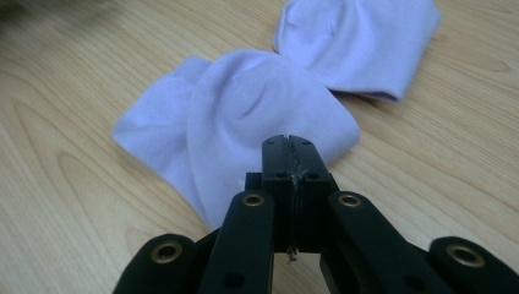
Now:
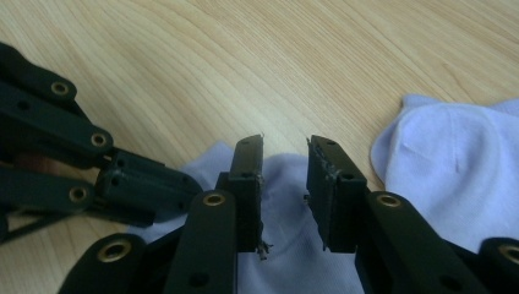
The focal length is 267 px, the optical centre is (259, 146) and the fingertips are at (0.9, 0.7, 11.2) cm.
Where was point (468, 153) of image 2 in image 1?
[338, 21]
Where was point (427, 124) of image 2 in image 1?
[305, 4]
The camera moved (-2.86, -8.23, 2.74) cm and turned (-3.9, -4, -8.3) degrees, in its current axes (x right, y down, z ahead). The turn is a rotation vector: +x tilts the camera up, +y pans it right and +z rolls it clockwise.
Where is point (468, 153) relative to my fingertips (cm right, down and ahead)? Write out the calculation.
In image 1: (338, 21)
Lens distortion: small
Corrected for the turn = (338, 21) rotated by (3.9, 4, 8.3) degrees = (382, 10)
Shift in y = 10 - 153 = -143 px
Pixels from centre = 10 - 146 = -136 px
Depth = (focal length * move down - pixels from centre * move ahead) / shift = (267 * (-8.23) - (-136) * 2.74) / (-143) = (-2197.41 - (-372.64)) / (-143) = -1824.77 / (-143) = 12.8 cm
Right of the camera = (x - centre x) * depth / focal length = (468 - 259) * 12.8 / 267 = 10.0 cm
Down from the camera = (y - centre y) * depth / focal length = (153 - 146) * 12.8 / 267 = 0.3 cm
From the fingertips = (right, down, depth) - fingertips = (10.0, 0.3, 12.8) - (0.9, 0.7, 11.2) = (9.1, -0.4, 1.6) cm
Between the fingers? no
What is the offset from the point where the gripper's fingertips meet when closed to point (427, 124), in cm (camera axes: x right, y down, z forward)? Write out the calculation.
In image 1: (305, 4)
Lens distortion: small
Corrected for the turn = (305, 4) rotated by (3.9, 4, 8.3) degrees = (349, -13)
Shift in y = -13 - 124 = -137 px
Pixels from centre = -13 - 146 = -159 px
Depth = (focal length * move down - pixels from centre * move ahead) / shift = (267 * (-8.23) - (-159) * 2.74) / (-137) = (-2197.41 - (-435.66)) / (-137) = -1761.75 / (-137) = 12.9 cm
Right of the camera: about 8.3 cm
Down from the camera: about -1.1 cm
From the fingertips = (right, down, depth) - fingertips = (8.3, -1.1, 12.9) - (0.9, 0.7, 11.2) = (7.4, -1.8, 1.7) cm
Between the fingers? no
